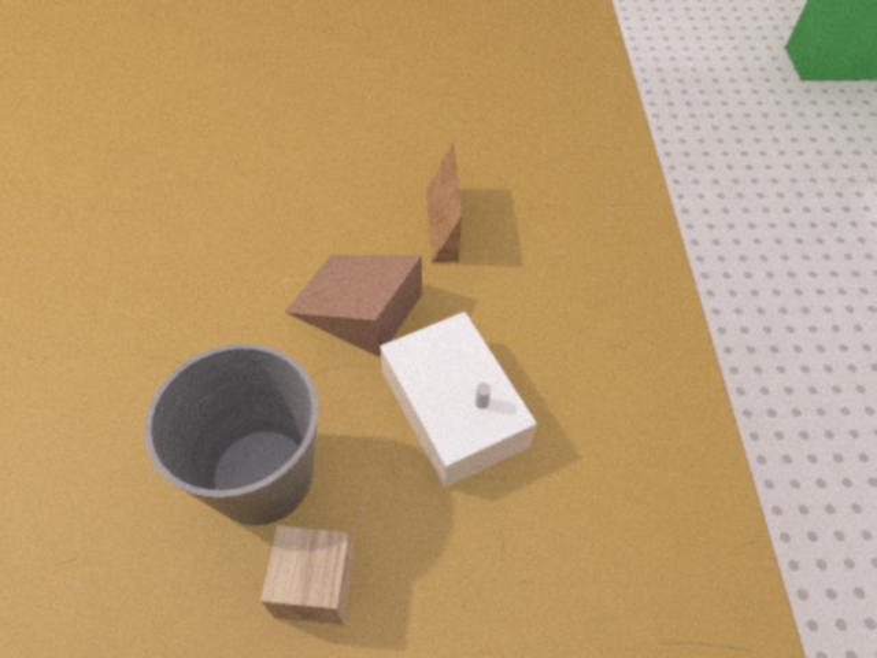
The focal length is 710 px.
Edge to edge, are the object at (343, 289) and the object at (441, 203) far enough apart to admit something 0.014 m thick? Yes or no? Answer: Yes.
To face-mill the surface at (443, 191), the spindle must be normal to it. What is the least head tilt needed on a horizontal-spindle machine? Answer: 22°.
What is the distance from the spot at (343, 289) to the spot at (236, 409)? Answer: 0.105 m.
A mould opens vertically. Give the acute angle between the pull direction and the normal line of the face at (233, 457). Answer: 1°.
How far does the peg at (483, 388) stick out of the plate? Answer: 0.016 m.
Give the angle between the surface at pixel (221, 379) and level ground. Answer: 80°.
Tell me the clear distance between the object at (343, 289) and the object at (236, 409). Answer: 0.065 m.
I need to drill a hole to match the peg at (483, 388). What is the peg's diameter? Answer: 0.008 m.
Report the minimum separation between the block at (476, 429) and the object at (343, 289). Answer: 0.011 m.
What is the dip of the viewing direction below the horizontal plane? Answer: 56°.
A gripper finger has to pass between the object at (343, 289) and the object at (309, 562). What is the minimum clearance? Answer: 0.123 m.
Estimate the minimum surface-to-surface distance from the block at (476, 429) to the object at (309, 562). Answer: 0.061 m.
